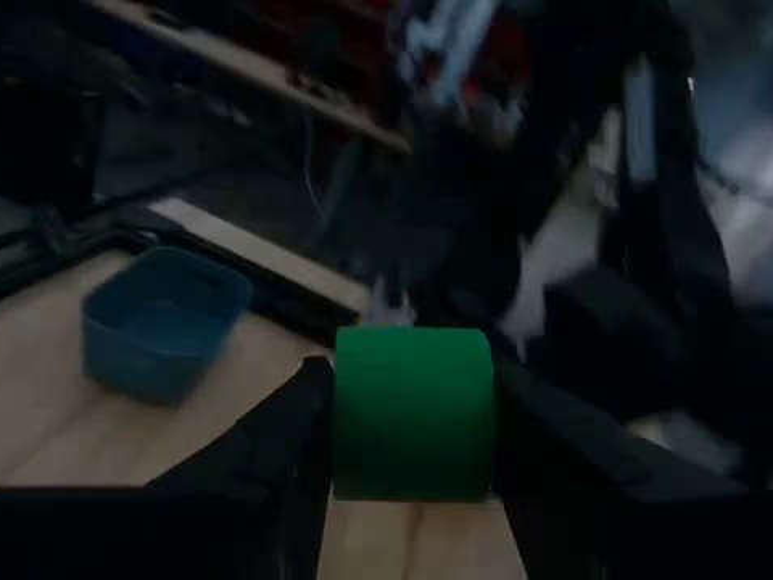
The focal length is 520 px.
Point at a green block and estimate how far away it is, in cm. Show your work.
Position in the image: (413, 413)
Endpoints: (412, 502), (416, 328)
Size in pixels = √((416 − 412)² + (502 − 328)²) = 174 px
Physical size ≈ 3.3 cm
Depth = focal length × physical size / size in pixels = 520 × 3.3 / 174 = 9.9 cm
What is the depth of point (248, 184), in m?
3.043
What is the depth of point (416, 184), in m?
2.628
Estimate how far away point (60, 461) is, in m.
0.331
